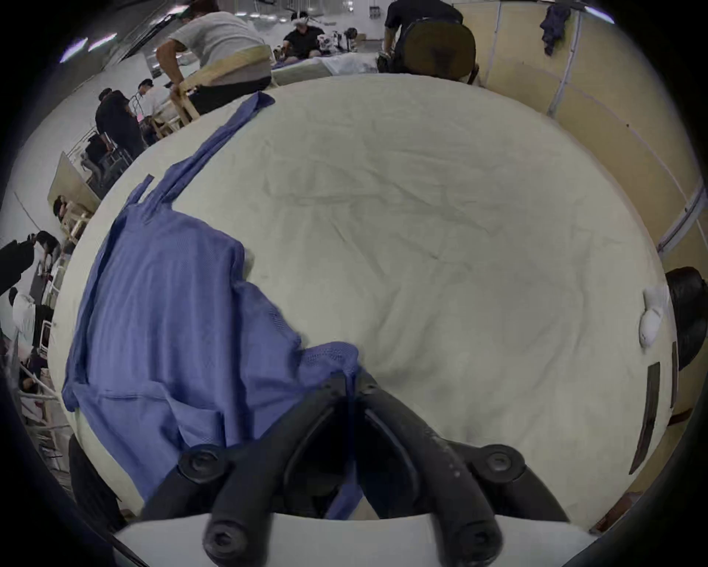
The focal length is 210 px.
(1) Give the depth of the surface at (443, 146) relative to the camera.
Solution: About 19.8 centimeters from the camera.
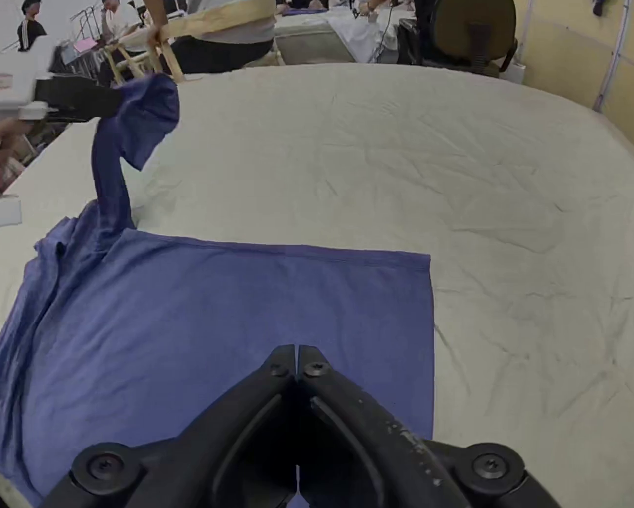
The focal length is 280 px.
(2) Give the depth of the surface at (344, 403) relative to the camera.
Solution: About 7.3 centimeters from the camera.
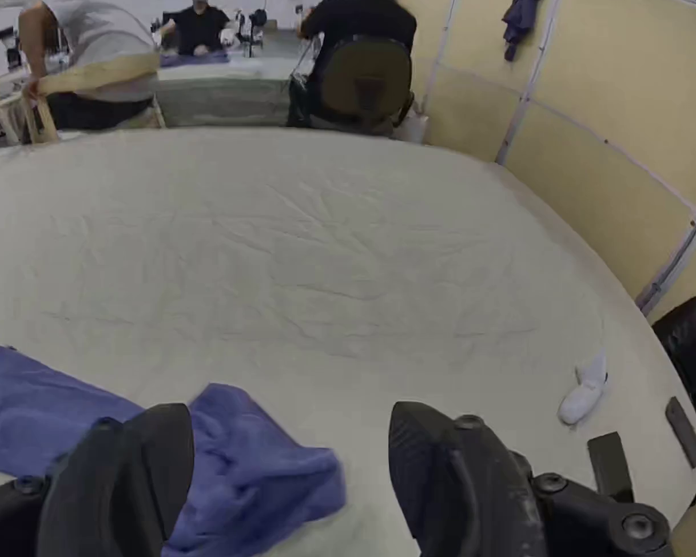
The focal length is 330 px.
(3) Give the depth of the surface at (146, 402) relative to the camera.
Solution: About 26.4 centimeters from the camera.
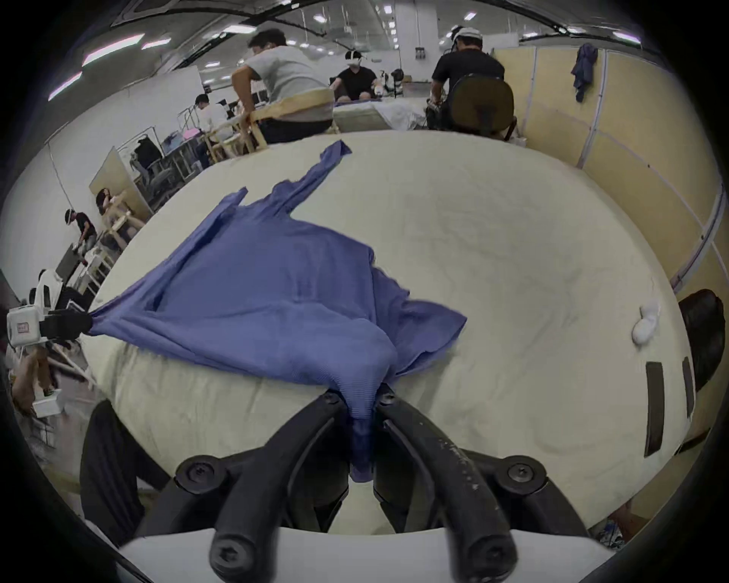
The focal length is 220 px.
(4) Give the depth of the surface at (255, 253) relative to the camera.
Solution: About 28.9 centimeters from the camera.
